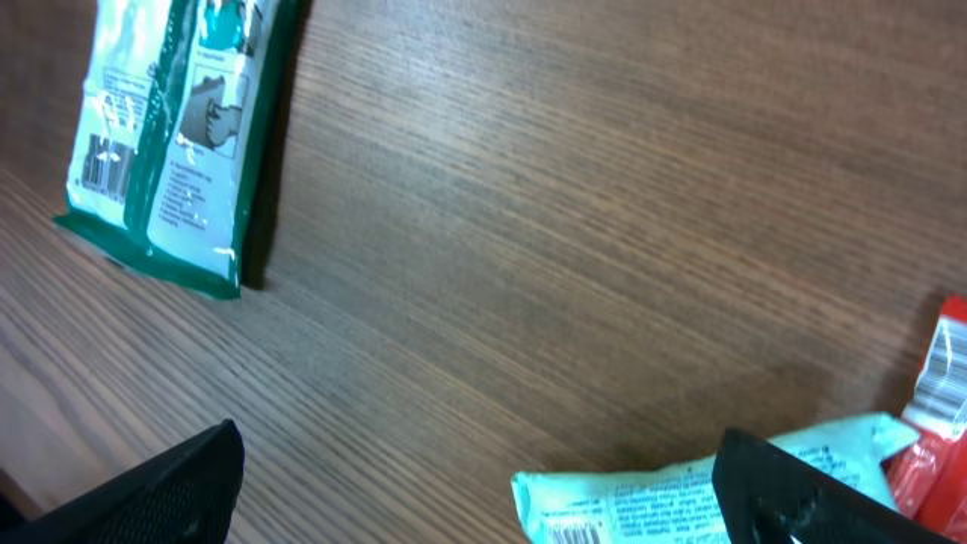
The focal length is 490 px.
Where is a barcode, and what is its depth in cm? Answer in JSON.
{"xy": [109, 157], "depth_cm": 26.9}
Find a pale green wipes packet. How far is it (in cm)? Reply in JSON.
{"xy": [623, 506], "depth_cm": 16.2}
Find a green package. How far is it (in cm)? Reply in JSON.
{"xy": [189, 55], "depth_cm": 25.0}
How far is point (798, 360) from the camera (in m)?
0.165
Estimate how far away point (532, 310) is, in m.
0.199
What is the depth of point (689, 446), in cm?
17.9
